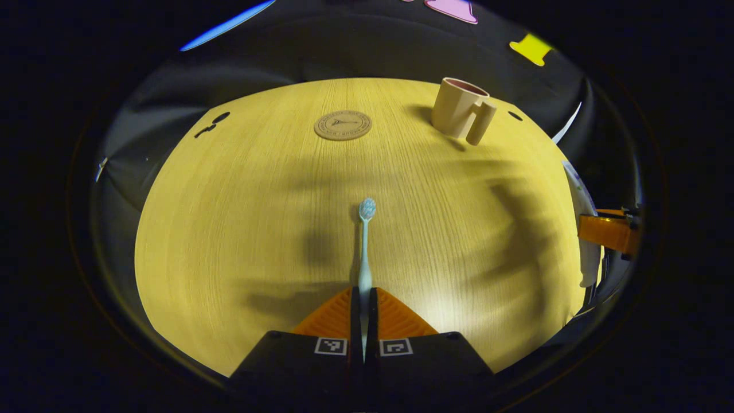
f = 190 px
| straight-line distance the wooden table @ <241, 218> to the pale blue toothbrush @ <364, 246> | 6 inches. |
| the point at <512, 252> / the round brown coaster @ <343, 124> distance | 12 inches. |
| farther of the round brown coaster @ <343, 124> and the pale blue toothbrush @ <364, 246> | The round brown coaster. |
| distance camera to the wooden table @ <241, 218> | 7 inches. |
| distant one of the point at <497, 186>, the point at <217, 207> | The point at <497, 186>. |
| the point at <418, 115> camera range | 11 inches. |
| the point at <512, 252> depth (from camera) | 6 inches. |
